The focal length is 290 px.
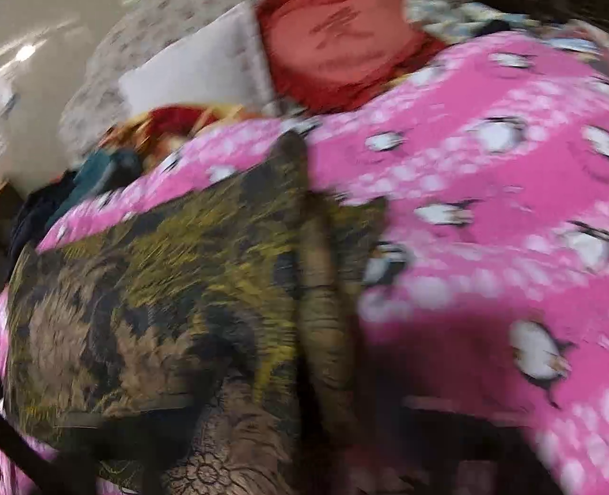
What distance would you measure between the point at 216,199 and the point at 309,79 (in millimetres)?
466

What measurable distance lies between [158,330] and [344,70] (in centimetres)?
53.8

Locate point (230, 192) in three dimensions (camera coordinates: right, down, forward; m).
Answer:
(-0.051, -0.038, 0.195)

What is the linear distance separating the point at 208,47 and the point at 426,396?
0.72 metres

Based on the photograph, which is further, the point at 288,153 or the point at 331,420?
the point at 288,153

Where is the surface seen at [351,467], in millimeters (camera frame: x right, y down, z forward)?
(23, 104, 109)

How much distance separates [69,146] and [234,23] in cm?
70.4

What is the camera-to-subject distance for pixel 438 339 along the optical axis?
0.386 feet

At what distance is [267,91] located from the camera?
22.68 inches

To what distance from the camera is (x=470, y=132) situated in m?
0.23

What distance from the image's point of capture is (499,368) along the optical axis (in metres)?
0.11

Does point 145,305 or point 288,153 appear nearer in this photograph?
point 145,305

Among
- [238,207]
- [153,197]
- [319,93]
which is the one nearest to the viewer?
[238,207]

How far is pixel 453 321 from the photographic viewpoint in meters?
0.12

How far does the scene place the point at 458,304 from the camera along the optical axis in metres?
0.12

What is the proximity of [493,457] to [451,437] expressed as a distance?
26 mm

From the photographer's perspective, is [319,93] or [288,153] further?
[319,93]

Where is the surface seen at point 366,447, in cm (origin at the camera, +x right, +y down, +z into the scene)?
(3.0, 9.3, 11.2)

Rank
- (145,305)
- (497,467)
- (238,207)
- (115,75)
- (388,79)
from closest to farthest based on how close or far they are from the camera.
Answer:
(497,467), (145,305), (238,207), (388,79), (115,75)

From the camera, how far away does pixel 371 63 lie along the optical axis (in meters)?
0.45

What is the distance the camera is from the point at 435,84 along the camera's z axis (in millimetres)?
273

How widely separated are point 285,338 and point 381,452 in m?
0.07

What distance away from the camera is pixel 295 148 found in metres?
0.19
